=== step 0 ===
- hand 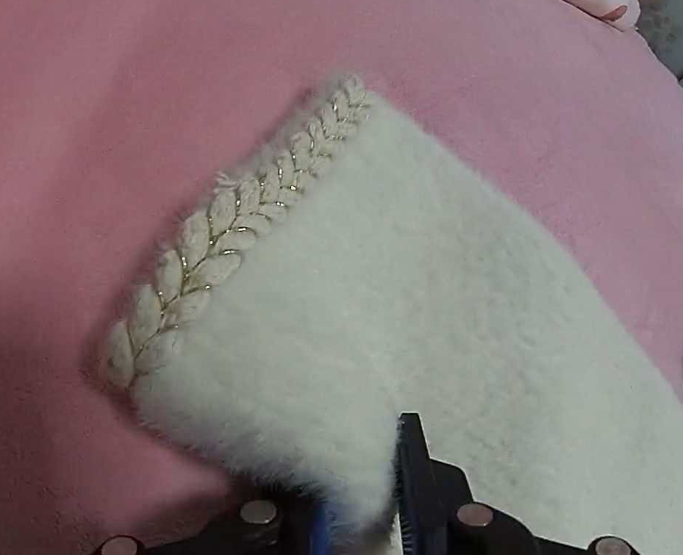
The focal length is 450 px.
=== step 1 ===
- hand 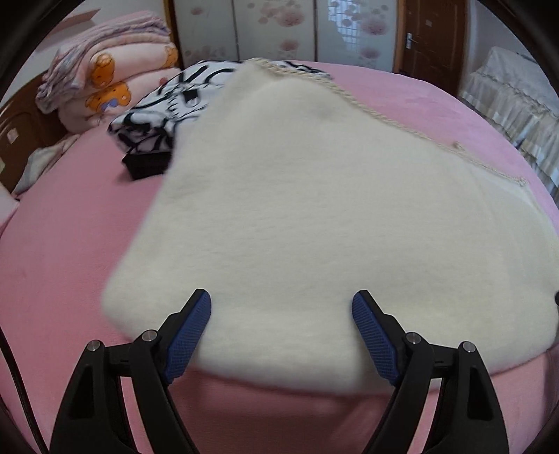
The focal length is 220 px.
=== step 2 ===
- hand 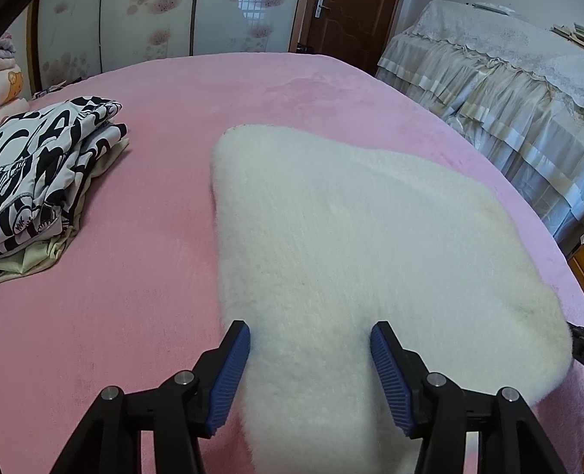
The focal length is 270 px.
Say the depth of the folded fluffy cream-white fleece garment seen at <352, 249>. about 15.5 cm
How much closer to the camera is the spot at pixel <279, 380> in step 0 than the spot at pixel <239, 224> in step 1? 4.8 cm
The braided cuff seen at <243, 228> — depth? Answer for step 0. about 10.7 cm
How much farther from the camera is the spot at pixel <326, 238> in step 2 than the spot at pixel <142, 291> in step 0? 6.5 cm
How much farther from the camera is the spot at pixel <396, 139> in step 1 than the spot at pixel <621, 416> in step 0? 3.9 cm
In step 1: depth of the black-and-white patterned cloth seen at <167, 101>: about 22.8 cm
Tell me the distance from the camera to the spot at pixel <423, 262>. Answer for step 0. about 13.0 cm
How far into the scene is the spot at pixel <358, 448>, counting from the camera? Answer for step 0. about 9.2 cm
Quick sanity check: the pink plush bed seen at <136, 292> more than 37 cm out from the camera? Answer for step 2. no
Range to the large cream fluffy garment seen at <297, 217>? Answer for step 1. about 14.1 cm
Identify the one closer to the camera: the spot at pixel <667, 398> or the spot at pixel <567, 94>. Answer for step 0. the spot at pixel <667, 398>
